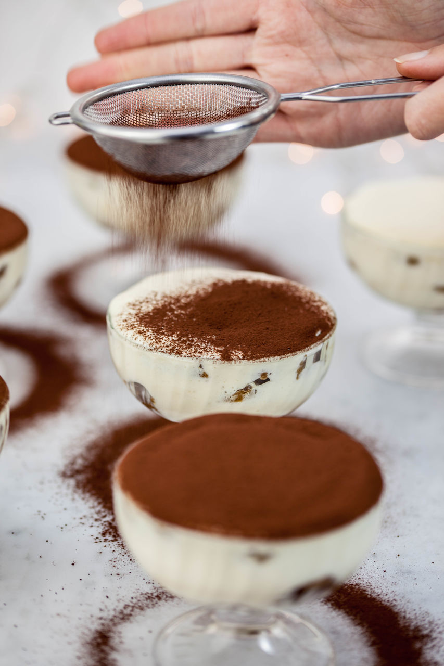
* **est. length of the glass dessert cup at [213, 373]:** 7.9cm
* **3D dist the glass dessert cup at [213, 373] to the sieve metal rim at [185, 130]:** 8.8cm
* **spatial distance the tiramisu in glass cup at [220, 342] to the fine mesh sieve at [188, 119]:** 10.2cm
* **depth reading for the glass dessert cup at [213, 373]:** 40.1cm
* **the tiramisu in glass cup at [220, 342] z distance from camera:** 40.7cm
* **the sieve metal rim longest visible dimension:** 7.9cm
